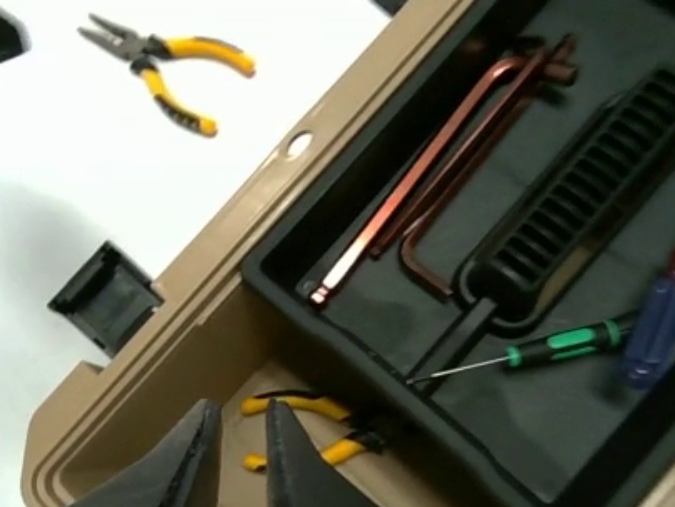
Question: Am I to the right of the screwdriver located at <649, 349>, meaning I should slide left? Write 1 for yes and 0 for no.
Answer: 0

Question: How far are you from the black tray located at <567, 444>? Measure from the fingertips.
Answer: Around 23.3 centimetres to the black tray located at <567, 444>.

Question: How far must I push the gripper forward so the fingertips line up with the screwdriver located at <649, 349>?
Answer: Around 10.1 centimetres to go.

